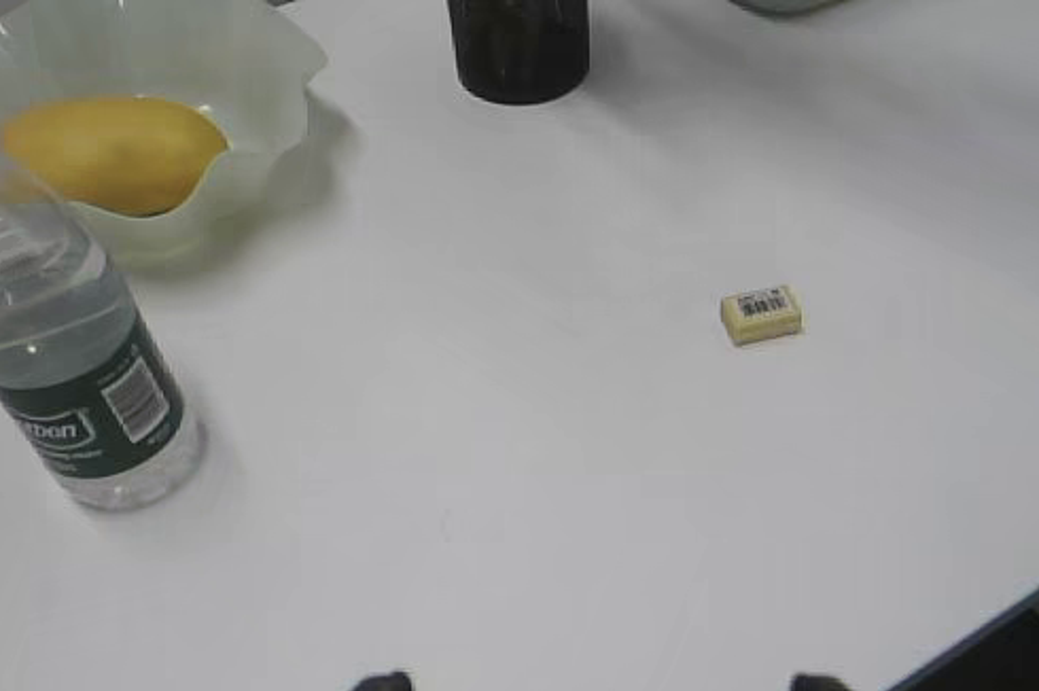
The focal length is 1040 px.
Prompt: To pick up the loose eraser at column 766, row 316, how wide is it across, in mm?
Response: 24 mm

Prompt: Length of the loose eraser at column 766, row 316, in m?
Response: 0.035 m

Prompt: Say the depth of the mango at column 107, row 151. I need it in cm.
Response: 50.3 cm

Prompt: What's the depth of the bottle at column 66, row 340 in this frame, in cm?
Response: 35.9 cm

